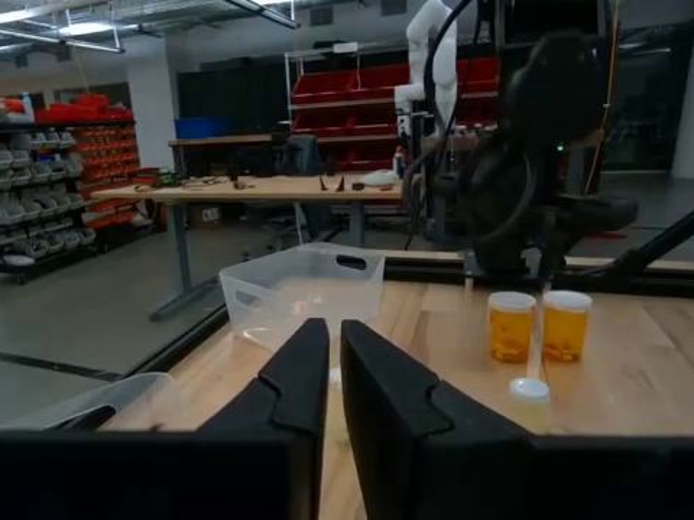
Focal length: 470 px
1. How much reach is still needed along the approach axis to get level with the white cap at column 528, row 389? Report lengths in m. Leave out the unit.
0.286
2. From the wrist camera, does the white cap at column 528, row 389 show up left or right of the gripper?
right
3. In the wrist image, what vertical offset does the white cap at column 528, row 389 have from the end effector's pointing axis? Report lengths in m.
down: 0.211
